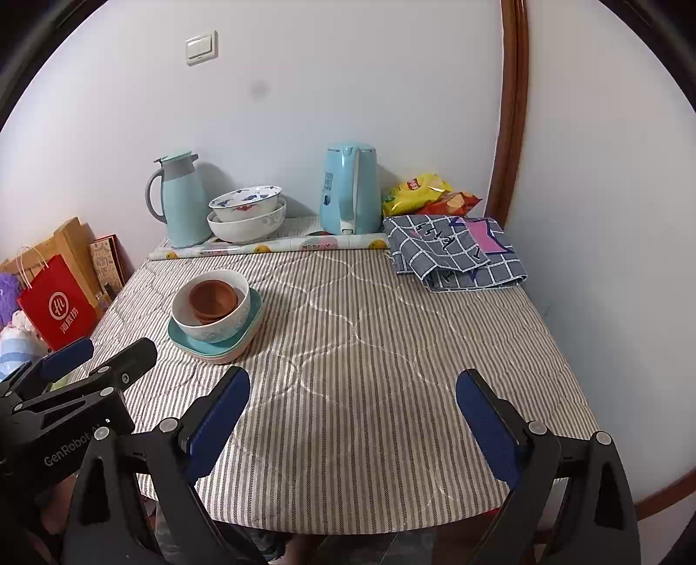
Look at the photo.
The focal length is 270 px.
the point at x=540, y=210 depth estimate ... 51.5 cm
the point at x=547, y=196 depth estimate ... 48.3 cm
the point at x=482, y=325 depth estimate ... 39.9 cm
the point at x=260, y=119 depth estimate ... 53.5 cm
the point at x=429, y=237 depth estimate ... 51.0 cm
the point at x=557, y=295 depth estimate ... 48.7 cm
